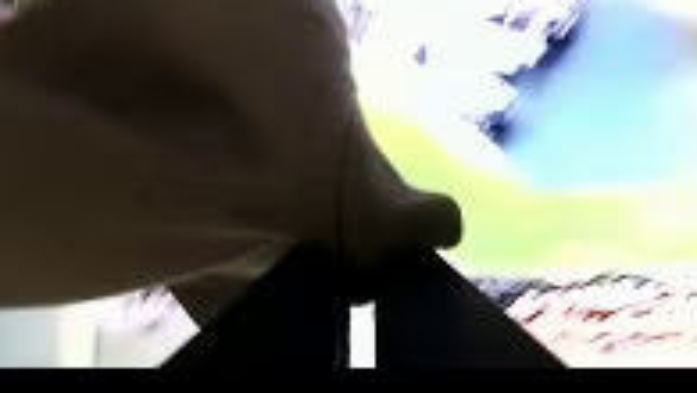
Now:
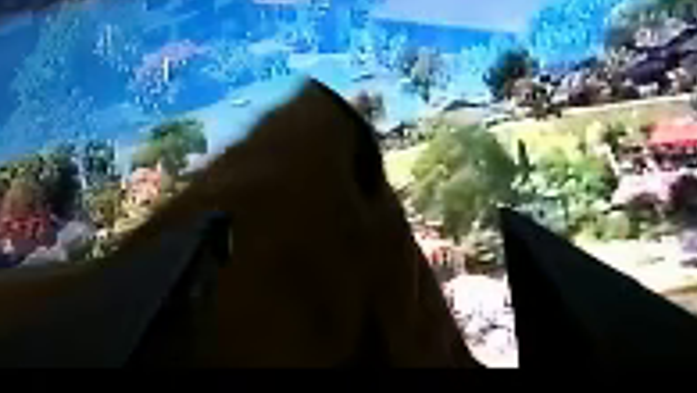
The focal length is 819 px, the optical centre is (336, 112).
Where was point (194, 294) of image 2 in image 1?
on the gripper
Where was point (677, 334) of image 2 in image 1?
on the gripper
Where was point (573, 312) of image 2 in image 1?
on the gripper
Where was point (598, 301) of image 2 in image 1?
on the gripper
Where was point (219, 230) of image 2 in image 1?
on the gripper
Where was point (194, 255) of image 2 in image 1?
on the gripper
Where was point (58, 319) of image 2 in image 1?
on the gripper
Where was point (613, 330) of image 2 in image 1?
on the gripper
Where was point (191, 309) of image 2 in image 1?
on the gripper
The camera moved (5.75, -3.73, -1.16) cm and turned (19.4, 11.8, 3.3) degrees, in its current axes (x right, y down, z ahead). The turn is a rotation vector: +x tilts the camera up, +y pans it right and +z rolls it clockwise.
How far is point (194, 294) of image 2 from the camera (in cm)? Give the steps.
Match in image 1: it moves with the camera, so can't triangulate
Estimated depth ≈ 14.1 cm
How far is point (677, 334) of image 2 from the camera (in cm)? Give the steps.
Match in image 1: it moves with the camera, so can't triangulate
Estimated depth ≈ 11.0 cm
